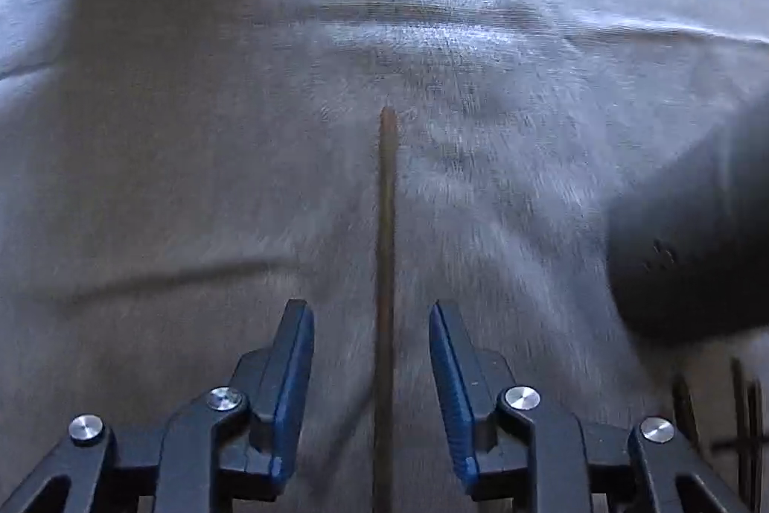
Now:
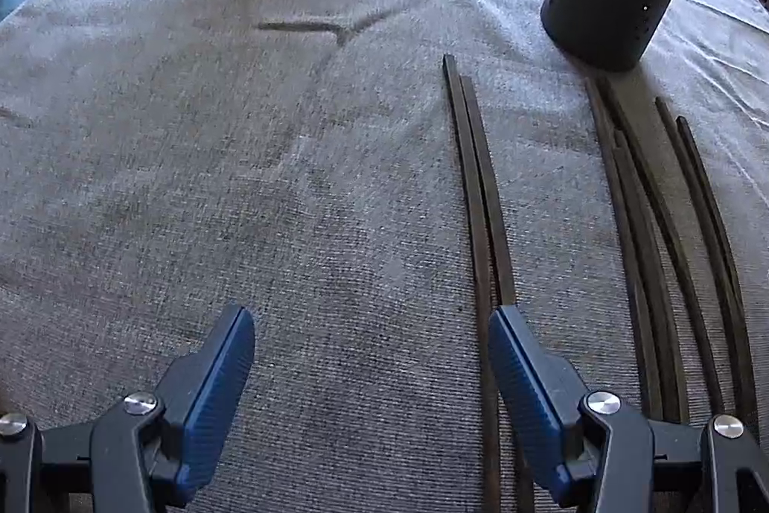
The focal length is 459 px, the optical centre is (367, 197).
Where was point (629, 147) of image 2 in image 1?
hidden
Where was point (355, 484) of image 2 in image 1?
out of view
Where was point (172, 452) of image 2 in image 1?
on the gripper
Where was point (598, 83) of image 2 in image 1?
[672, 382]
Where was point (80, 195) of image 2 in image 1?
out of view
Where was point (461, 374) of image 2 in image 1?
out of view
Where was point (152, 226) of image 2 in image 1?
out of view
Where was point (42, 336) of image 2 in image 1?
out of view
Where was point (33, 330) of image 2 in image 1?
out of view
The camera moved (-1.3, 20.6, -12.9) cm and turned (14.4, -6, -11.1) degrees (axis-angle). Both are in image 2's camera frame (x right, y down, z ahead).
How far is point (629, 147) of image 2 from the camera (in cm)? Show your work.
In image 1: hidden, so can't triangulate
Depth by eye ~ 21.4 cm
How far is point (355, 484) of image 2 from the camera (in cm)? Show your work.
In image 1: out of view, so can't triangulate
Depth by eye ~ 12.1 cm
